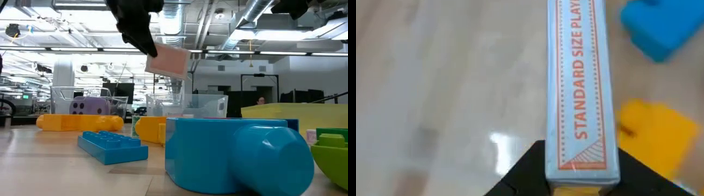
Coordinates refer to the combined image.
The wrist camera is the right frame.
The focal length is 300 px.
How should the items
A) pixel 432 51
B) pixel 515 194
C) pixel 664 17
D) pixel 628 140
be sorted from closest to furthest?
pixel 515 194, pixel 628 140, pixel 664 17, pixel 432 51

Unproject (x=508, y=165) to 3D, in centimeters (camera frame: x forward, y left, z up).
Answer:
(27.0, 1.9, -6.0)

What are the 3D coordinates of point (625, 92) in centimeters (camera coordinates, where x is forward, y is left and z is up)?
(27.2, -8.7, 0.5)

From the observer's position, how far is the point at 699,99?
10.25 inches

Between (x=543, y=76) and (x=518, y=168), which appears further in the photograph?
(x=543, y=76)

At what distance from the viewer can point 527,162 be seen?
0.09 m

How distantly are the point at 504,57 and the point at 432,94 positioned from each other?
0.256 feet

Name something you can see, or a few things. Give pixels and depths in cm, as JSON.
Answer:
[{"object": "pink-backed playing-card box", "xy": [573, 55], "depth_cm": 8.6}]

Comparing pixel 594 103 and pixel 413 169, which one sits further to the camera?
pixel 413 169

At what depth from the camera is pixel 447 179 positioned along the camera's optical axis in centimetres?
27.4

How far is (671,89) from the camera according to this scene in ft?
0.88

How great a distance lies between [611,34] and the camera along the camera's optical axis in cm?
29.1

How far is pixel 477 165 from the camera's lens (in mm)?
274

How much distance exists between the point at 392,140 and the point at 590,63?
0.26 m

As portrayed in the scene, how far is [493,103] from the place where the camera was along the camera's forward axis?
289mm

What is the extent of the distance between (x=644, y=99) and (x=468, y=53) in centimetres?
17.5

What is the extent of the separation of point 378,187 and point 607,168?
270mm

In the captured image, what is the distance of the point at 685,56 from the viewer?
0.896 ft
